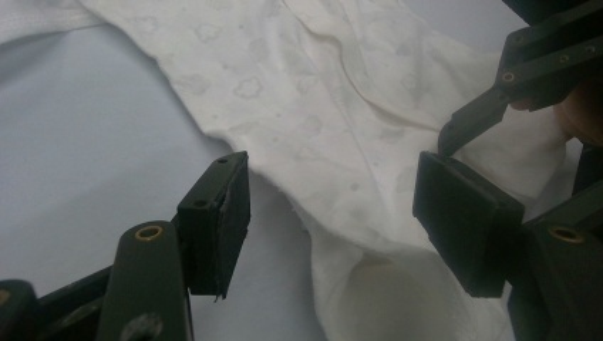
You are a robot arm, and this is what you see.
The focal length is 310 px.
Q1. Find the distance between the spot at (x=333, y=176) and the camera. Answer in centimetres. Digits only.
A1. 12.4

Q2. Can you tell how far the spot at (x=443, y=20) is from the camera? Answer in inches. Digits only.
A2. 12.0

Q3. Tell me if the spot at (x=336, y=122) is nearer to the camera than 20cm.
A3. Yes.

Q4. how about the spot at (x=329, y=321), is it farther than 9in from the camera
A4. No.

